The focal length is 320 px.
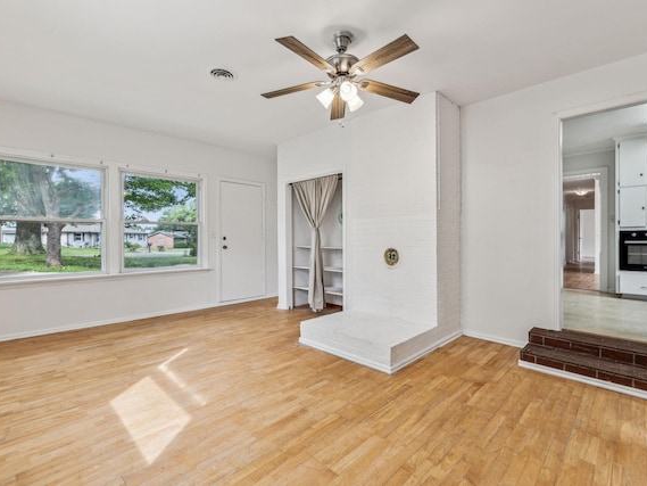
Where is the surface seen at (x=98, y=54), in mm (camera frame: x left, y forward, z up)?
(1823, 2642, 1533)

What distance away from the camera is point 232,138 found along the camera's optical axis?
15.9 feet

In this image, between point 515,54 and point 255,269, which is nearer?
point 515,54

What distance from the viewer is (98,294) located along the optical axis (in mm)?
4221

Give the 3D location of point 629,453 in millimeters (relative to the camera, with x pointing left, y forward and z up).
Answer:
(-1615, 1626, -1109)

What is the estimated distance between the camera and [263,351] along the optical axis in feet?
10.5

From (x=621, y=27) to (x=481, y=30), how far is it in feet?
3.27

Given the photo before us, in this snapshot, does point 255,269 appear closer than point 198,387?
No

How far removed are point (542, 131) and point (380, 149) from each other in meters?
1.64

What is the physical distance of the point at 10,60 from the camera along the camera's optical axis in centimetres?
277

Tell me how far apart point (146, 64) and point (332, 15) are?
172 centimetres

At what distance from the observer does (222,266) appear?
533cm

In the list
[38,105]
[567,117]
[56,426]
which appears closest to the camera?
[56,426]

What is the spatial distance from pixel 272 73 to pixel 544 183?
9.22 feet

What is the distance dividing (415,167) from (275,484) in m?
3.00

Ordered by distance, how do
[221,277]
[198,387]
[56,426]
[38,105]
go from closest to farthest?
1. [56,426]
2. [198,387]
3. [38,105]
4. [221,277]

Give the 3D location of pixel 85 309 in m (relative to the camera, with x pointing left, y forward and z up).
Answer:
(3.00, 4.13, -0.84)

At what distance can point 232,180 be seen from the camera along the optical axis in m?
5.45

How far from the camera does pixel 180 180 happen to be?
16.5ft

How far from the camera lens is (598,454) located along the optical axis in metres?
1.63

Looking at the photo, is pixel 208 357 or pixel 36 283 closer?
pixel 208 357

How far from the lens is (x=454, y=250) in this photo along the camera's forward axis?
3.54 m

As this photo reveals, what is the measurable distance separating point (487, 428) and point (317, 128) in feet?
12.6
